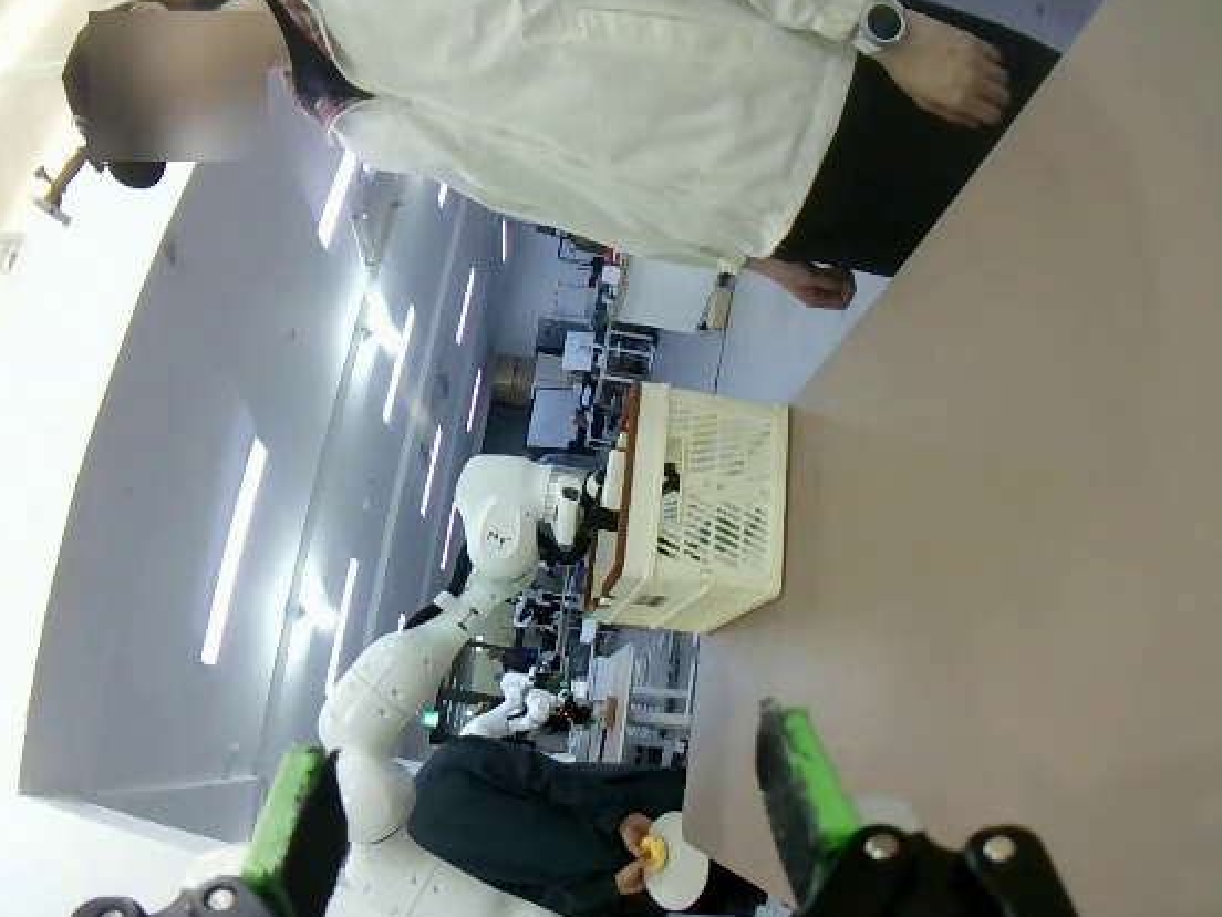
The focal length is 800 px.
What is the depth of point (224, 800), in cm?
356.6
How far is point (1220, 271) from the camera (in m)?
0.275
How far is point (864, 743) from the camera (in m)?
0.637
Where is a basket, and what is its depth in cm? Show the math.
Position in the image: (698, 554)
Edges: (625, 502), (782, 529)
Size in pixels = sqrt((782 - 625)^2 + (529 - 502)^2) = 159 px
Real size: about 19.5 cm
Distance from the camera = focal length * real size / size in pixels = 800 * 19.5 / 159 = 98.1 cm
